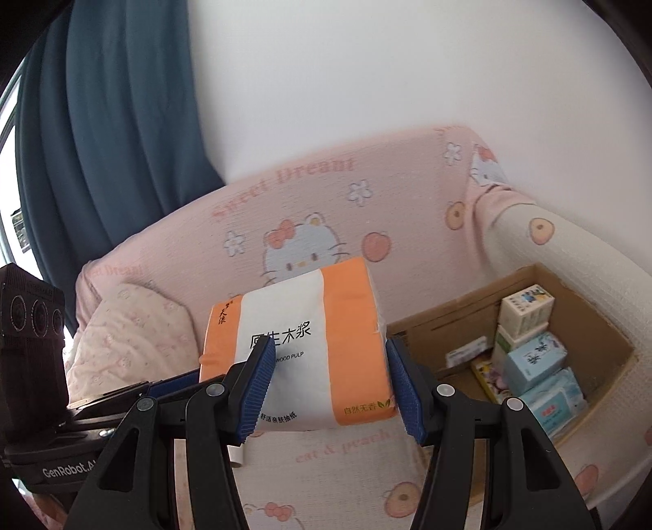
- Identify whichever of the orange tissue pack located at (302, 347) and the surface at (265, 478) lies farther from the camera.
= surface at (265, 478)
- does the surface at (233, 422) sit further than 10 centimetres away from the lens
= Nope.
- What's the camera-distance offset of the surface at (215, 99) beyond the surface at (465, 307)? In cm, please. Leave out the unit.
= 15.1
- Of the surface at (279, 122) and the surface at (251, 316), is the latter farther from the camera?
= Nope.
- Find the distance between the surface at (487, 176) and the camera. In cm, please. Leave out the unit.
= 48.9
